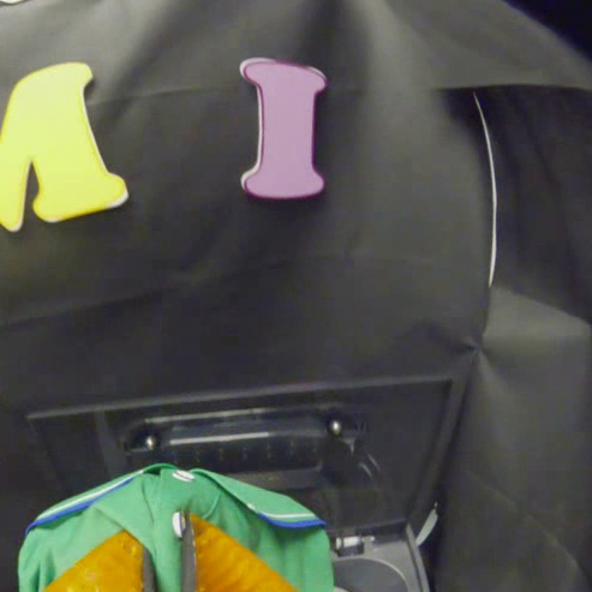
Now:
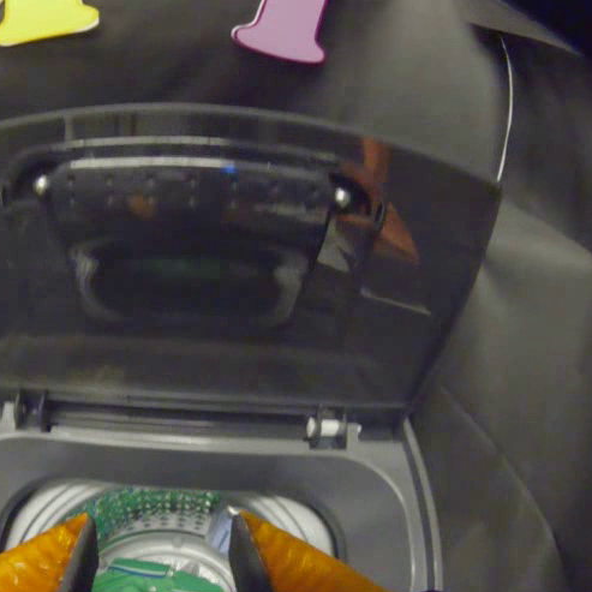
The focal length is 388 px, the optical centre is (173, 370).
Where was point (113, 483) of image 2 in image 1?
hidden
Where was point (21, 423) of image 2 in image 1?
hidden
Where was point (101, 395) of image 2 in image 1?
hidden
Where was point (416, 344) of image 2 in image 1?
[408, 478]
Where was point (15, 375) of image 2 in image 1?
hidden
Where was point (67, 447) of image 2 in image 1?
hidden
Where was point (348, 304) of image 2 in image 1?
[354, 467]
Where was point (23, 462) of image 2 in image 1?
hidden
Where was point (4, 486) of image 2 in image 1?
out of view
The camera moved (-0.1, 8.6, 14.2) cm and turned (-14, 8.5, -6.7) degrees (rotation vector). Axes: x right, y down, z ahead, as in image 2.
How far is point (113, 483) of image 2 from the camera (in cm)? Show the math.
In image 1: hidden, so can't triangulate
Depth by eye ≈ 28.9 cm
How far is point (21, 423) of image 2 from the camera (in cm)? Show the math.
In image 1: hidden, so can't triangulate
Depth by eye ≈ 29.0 cm
